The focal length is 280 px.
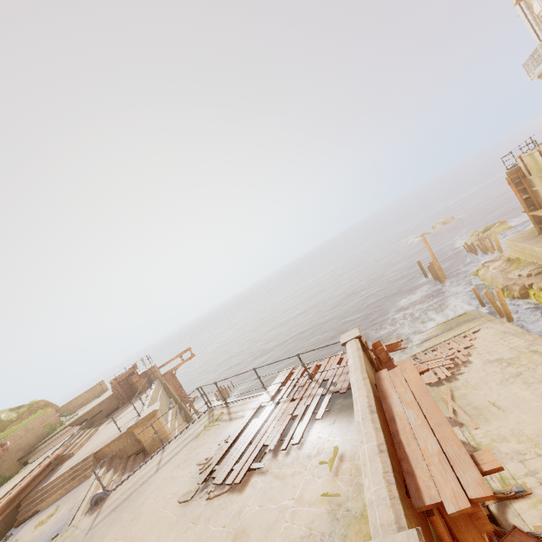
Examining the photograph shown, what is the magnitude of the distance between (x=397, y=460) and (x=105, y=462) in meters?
14.6

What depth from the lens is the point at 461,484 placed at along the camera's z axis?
279 centimetres

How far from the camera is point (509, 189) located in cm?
6058

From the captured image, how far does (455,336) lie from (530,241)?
888cm

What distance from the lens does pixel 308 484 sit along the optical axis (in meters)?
5.00

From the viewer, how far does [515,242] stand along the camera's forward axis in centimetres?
2083

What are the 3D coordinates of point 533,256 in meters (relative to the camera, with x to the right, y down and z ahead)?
(17.93, -0.95, 18.77)

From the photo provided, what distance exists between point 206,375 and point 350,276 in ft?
132

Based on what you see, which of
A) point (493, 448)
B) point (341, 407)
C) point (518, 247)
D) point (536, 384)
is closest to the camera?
point (341, 407)

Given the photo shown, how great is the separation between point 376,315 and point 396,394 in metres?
31.8

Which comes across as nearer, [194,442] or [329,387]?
[329,387]

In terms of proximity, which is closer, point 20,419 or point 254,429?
point 254,429

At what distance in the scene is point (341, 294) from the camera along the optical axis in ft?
182

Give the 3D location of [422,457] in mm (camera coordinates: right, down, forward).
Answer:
(1742, 2142, 3169)

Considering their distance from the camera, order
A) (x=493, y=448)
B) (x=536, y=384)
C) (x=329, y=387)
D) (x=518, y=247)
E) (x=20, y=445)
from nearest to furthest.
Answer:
(x=329, y=387) < (x=493, y=448) < (x=536, y=384) < (x=20, y=445) < (x=518, y=247)

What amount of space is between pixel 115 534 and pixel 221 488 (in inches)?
131

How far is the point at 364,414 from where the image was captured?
4.03m

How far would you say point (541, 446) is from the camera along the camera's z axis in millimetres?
7860

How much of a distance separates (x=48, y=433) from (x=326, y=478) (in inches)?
845

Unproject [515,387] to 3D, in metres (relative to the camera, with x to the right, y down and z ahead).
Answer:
(9.64, 4.62, 10.85)

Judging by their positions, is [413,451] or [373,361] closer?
[413,451]

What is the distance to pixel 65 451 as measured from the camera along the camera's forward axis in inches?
604

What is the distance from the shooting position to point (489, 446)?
879cm
